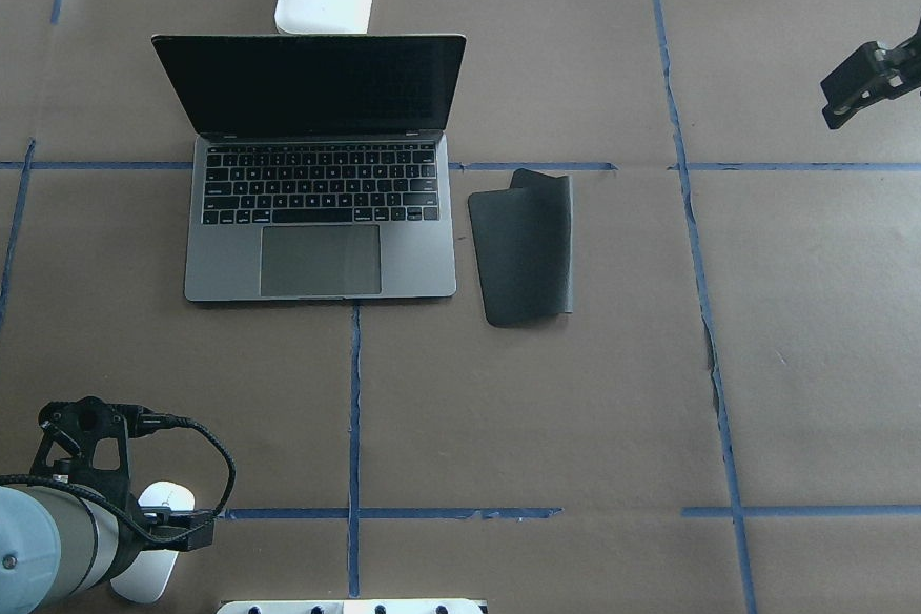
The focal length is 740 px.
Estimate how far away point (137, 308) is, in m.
0.831
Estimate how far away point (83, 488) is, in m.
0.512
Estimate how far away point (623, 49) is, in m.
0.967
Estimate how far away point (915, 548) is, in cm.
75.3
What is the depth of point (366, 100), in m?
0.910
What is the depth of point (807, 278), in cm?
85.2
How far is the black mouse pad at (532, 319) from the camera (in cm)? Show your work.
Real size ≈ 9.0 cm
Opposite edges: (492, 326), (572, 312)
Size in the image = √((572 − 492)² + (326 − 312)²) = 81 px
Distance = focal length × real size / size in the image = 740 × 9.0 / 81 = 82.2 cm
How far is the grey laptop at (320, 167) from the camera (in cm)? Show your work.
Real size ≈ 31.1 cm
Opposite edges: (191, 167), (448, 167)
Size in the image = 448 − 191 = 257 px
Distance = focal length × real size / size in the image = 740 × 31.1 / 257 = 89.5 cm
